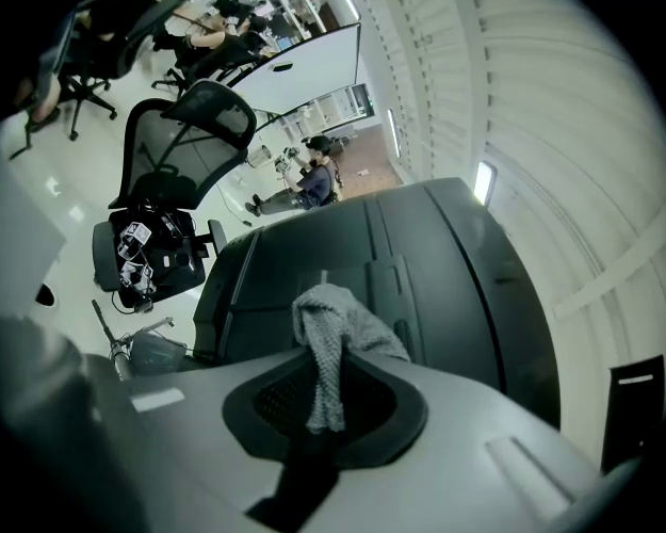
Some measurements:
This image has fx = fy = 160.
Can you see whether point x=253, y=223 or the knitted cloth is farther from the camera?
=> point x=253, y=223
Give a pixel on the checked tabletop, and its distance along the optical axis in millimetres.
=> not in frame
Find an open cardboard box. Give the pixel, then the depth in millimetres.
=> can't see any open cardboard box
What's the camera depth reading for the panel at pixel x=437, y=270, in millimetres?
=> 215 mm
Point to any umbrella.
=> not found
